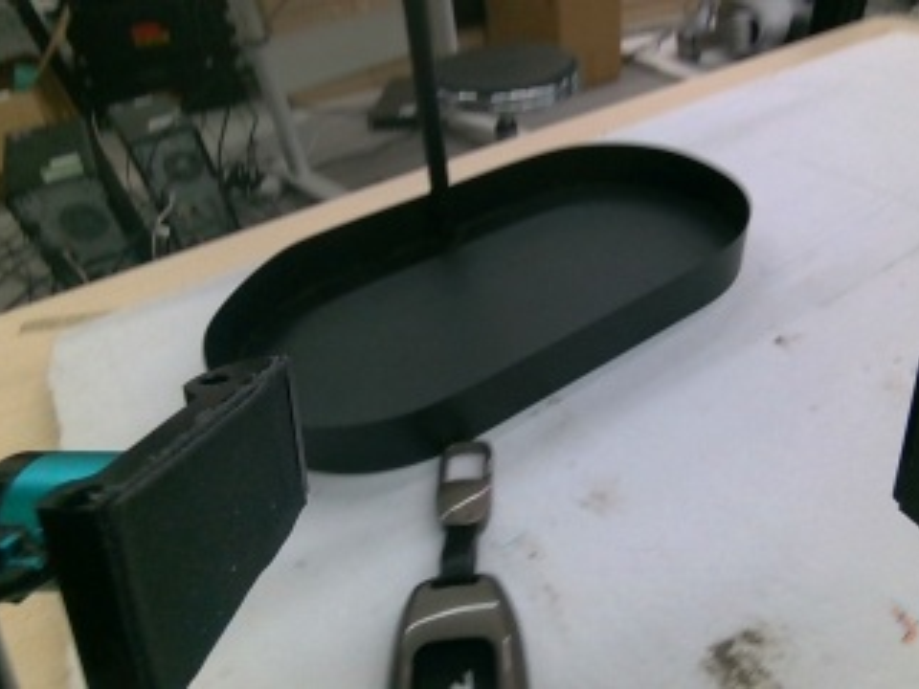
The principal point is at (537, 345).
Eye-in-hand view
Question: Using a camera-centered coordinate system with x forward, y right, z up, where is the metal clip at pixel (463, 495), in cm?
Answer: [24.0, -2.8, -5.8]

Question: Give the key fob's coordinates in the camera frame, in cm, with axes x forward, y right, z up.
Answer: [18.5, -2.4, -9.2]

